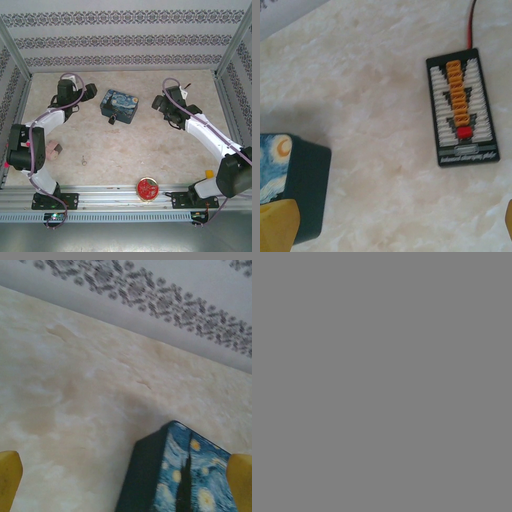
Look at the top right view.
Q1. Fingertips: closer than 40 centimeters to the board seen at <462, 107>?
A1. yes

